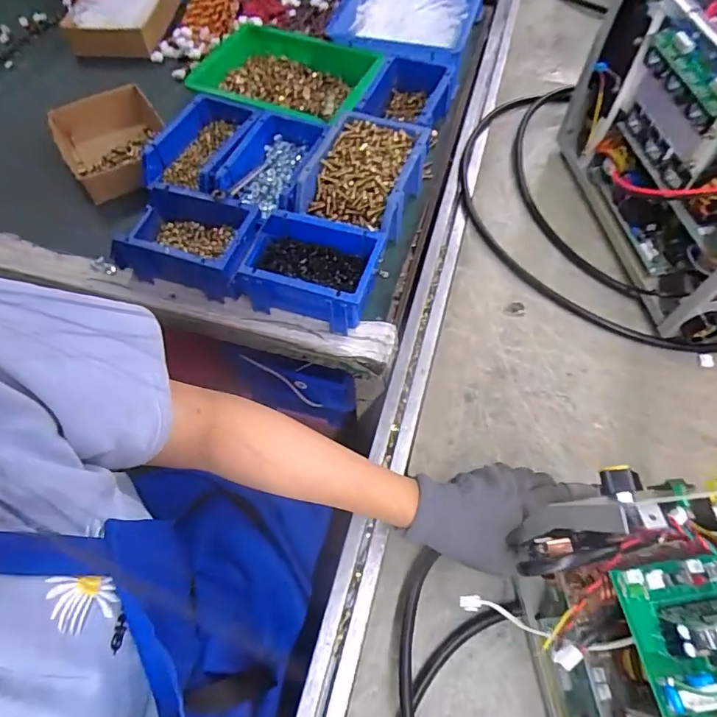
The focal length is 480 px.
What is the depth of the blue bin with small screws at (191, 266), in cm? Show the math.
Edges: (113, 239), (236, 272)
Physical size ≈ 15.1 cm
Apparent size = √((236 - 113)² + (272 - 239)²) = 127 px
Depth = focal length · physical size / apparent size = 480 · 15.1 / 127 = 57.1 cm
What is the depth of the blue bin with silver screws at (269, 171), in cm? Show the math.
Edges: (305, 122), (264, 217)
Physical size ≈ 13.3 cm
Apparent size = √((305 - 264)² + (217 - 122)²) = 103 px
Depth = focal length · physical size / apparent size = 480 · 13.3 / 103 = 62.0 cm
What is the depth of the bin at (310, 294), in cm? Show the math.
Edges: (248, 251), (371, 287)
Physical size ≈ 14.6 cm
Apparent size = √((371 - 248)² + (287 - 251)²) = 128 px
Depth = focal length · physical size / apparent size = 480 · 14.6 / 128 = 54.8 cm
